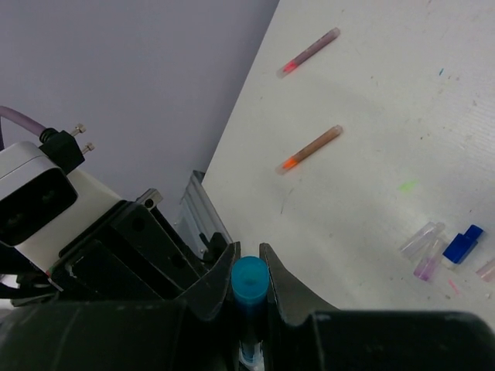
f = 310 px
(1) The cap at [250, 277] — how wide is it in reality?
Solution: 11 mm.
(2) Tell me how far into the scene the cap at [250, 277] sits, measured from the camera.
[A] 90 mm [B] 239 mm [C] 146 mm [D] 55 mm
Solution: [A]
